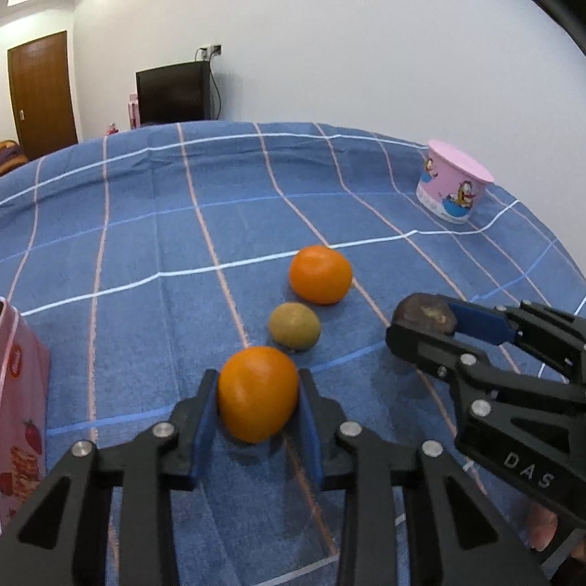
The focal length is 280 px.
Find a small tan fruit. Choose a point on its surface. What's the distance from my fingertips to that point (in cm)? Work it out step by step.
Where the fingertips would meet: at (256, 379), depth ~ 13.1 cm
Small tan fruit: at (295, 327), depth ~ 13.7 cm
Ahead = object depth - fingertip depth = 13.7 - 13.1 = 0.6 cm
Right of the fingertips ~ 1.9 cm
Down from the fingertips ~ -2.5 cm
Straight-line distance = sqrt(ahead**2 + right**2 + down**2) = sqrt(0.6**2 + 1.9**2 + (-2.5)**2) = 3.2 cm
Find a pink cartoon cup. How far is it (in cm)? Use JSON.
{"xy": [452, 187], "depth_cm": 25.1}
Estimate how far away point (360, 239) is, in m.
0.22
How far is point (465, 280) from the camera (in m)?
0.20
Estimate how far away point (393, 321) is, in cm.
13.3
